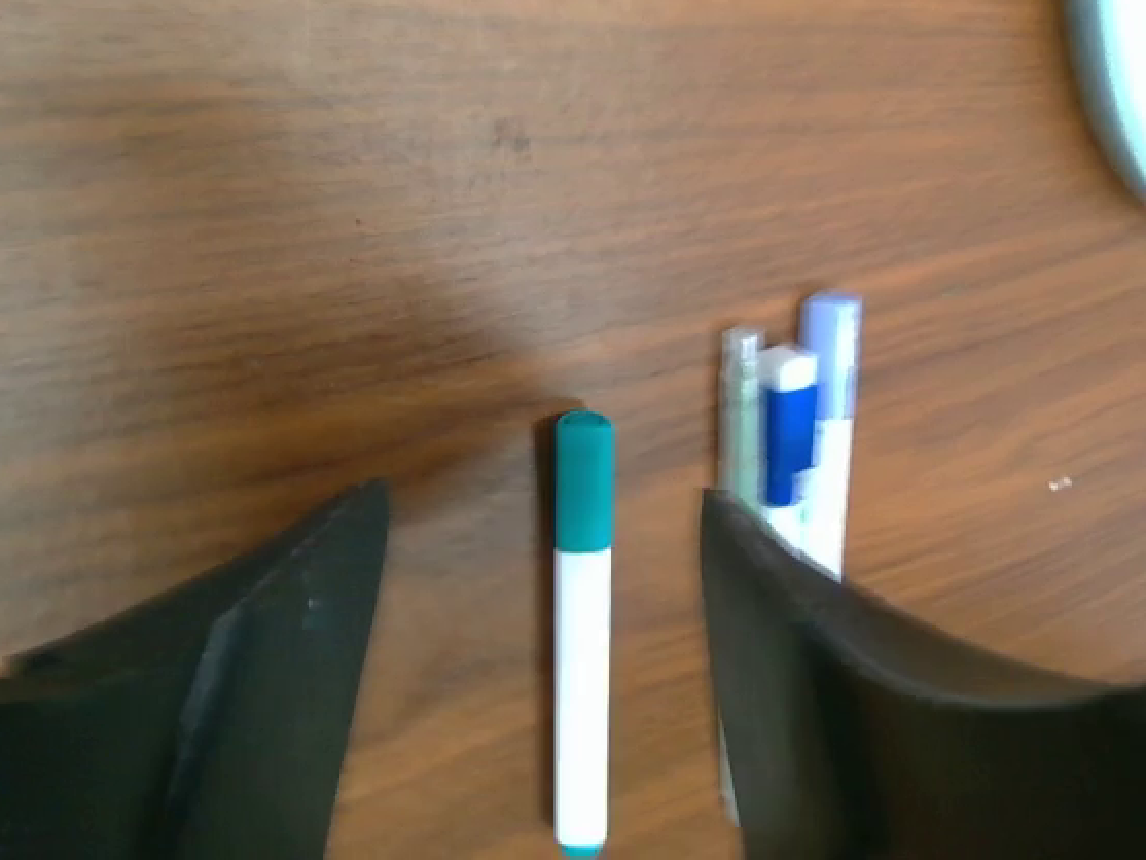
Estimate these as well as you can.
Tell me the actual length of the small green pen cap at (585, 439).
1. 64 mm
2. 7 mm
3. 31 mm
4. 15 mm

3.

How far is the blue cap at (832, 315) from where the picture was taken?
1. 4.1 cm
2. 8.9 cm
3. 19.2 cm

3.

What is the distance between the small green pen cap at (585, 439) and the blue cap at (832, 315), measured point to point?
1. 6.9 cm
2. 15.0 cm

1.

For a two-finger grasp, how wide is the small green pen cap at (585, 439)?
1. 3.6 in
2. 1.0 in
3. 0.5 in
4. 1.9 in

3.

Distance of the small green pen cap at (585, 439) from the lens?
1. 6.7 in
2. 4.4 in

1.

